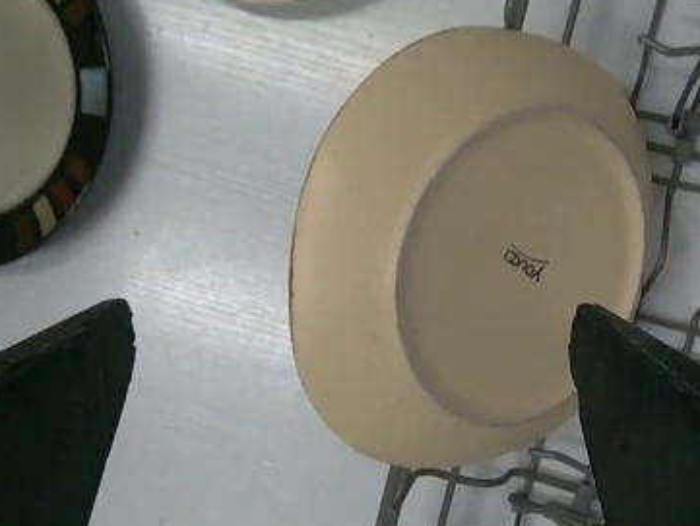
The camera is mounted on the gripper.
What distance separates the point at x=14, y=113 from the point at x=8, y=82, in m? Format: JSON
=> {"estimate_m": 0.019}
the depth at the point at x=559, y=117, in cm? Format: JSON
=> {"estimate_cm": 29.4}
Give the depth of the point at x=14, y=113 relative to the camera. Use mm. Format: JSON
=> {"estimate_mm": 465}
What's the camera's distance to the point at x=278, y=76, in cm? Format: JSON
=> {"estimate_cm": 42.6}
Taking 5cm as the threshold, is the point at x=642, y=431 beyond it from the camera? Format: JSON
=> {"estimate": true}
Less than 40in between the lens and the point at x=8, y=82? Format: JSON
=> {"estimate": true}
